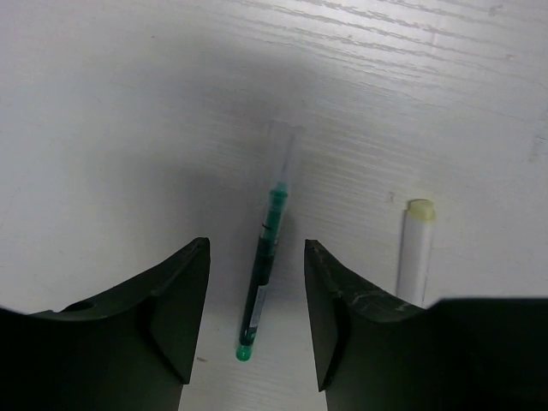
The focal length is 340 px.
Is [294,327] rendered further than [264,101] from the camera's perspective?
Yes

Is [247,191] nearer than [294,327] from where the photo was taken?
Yes

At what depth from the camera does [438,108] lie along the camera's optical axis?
143 mm

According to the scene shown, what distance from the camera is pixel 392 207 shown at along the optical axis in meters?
0.162

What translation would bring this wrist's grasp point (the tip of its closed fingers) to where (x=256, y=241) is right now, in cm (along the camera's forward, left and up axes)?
(2.6, 0.0, 0.0)

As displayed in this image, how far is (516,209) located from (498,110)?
0.163 feet

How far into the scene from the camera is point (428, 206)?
16.0 centimetres

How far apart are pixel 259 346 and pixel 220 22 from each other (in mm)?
175

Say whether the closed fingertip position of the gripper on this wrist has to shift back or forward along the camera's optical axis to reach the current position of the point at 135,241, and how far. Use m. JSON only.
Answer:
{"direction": "forward", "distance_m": 0.031}

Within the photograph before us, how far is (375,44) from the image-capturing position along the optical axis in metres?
0.134

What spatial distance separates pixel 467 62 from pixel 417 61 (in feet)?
0.065

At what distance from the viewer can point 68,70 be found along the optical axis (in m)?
0.147

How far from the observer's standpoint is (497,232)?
6.47 inches

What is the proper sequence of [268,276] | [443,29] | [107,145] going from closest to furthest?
1. [443,29]
2. [107,145]
3. [268,276]

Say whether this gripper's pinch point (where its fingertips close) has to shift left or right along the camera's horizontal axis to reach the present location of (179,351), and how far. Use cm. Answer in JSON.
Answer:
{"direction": "left", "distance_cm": 2.2}

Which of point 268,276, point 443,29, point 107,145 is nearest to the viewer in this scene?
point 443,29

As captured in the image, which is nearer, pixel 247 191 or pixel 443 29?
pixel 443 29

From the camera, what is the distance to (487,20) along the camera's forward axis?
5.06 inches

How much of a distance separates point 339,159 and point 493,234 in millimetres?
87

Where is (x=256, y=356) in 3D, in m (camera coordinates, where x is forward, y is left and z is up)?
(0.209, 0.007, -0.092)

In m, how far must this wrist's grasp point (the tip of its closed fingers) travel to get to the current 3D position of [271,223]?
0.022

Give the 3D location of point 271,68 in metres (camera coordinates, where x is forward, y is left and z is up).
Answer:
(0.141, -0.001, 0.059)

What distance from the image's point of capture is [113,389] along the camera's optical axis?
6.7 centimetres

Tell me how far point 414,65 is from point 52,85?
0.518 ft

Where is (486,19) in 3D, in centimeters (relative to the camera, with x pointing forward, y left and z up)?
(12.8, -8.5, 7.3)

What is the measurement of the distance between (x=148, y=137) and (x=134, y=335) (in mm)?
108

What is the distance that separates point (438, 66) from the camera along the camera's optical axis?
136 millimetres
